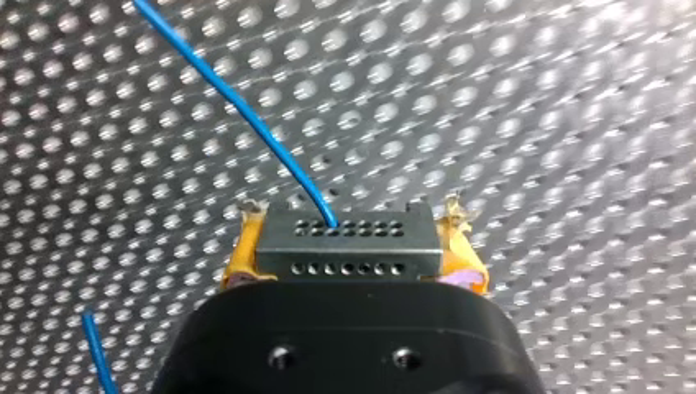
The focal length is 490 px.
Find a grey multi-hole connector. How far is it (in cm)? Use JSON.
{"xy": [383, 243], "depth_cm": 11.3}
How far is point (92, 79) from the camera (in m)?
0.280
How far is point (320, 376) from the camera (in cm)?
7.0
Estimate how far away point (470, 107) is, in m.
0.253
